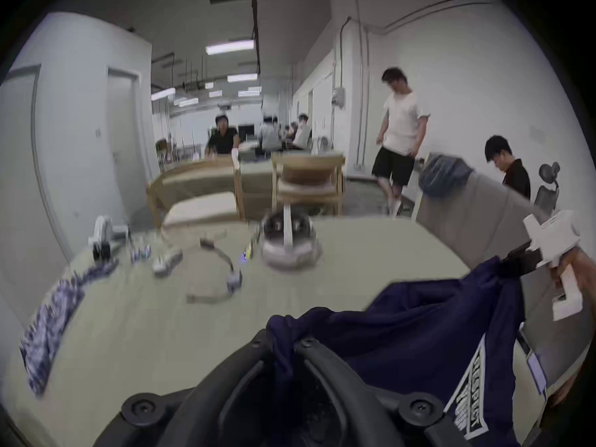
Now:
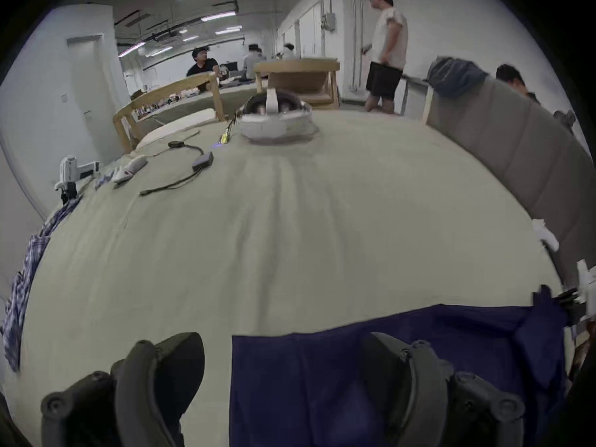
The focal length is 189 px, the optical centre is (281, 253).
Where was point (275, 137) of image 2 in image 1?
[288, 262]
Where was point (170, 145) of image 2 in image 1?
[201, 242]
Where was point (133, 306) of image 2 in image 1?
[196, 387]
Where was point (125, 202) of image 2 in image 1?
[170, 302]
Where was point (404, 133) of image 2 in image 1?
[392, 244]
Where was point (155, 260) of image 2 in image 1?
[209, 360]
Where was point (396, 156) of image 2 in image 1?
[377, 279]
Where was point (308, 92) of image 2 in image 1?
[316, 183]
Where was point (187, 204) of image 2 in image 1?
[227, 320]
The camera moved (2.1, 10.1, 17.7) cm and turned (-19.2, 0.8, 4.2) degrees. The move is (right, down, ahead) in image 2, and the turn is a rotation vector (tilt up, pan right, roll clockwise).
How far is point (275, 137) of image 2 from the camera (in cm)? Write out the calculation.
Same point in image 1: (288, 262)
Lens distortion: too large to triangulate
Depth ≈ 36.9 cm
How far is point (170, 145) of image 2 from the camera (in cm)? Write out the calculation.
Same point in image 1: (201, 242)
Lens distortion: too large to triangulate
Depth ≈ 46.8 cm
